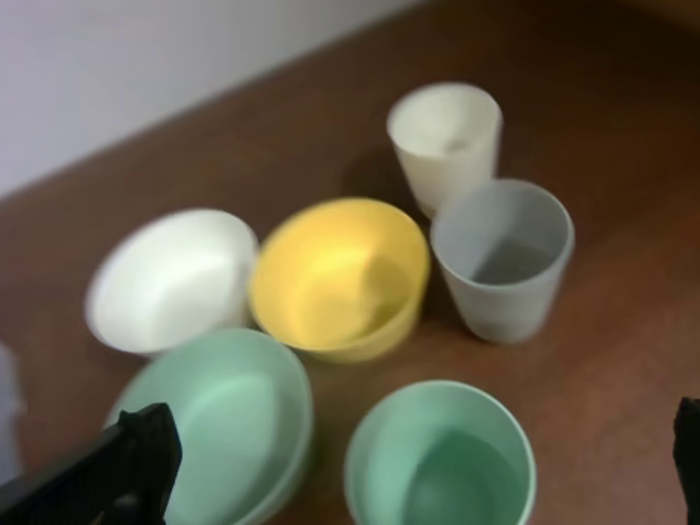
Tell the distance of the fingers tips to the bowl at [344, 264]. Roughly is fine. Around 0.29 m
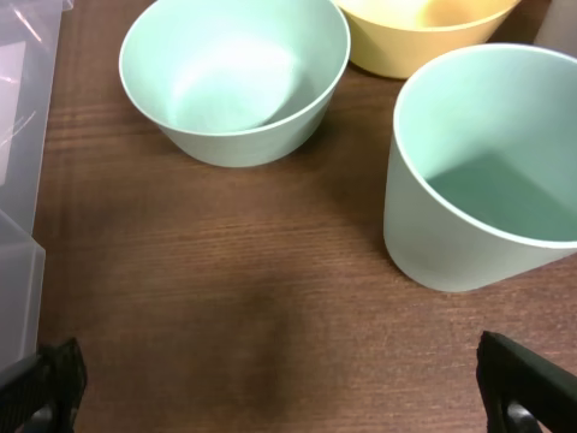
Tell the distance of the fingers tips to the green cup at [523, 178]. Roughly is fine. Around 0.14 m
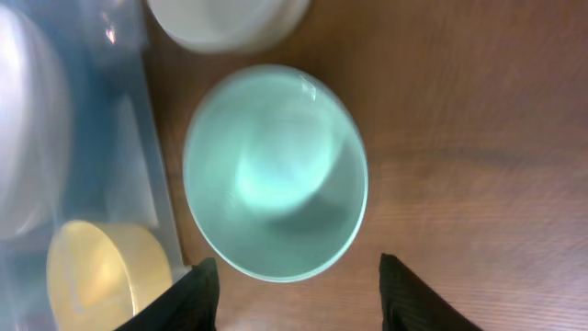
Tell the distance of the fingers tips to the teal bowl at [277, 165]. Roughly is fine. Around 0.13 m
